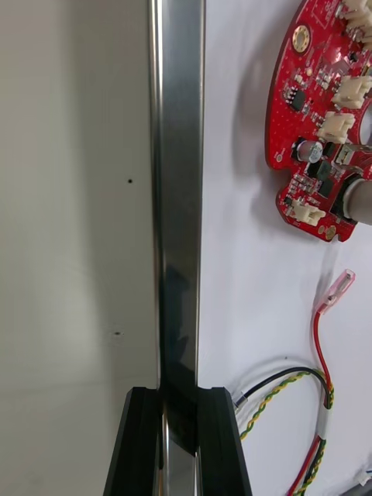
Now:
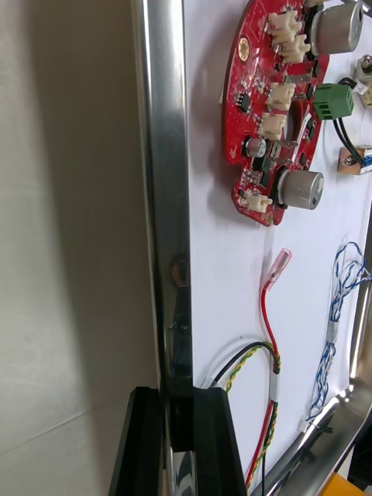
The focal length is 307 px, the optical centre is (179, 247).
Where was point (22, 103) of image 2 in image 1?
out of view
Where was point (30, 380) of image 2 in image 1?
out of view
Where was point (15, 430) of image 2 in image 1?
out of view
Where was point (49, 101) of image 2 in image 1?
out of view
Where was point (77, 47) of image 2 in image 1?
out of view
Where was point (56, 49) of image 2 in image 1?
out of view
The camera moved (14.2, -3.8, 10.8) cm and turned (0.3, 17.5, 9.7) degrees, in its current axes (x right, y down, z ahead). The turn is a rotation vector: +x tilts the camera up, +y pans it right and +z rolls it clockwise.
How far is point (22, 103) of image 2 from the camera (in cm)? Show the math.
Match in image 1: out of view, so can't triangulate
Depth ≈ 9.1 cm
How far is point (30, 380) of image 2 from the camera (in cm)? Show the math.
Match in image 1: out of view, so can't triangulate
Depth ≈ 11.4 cm
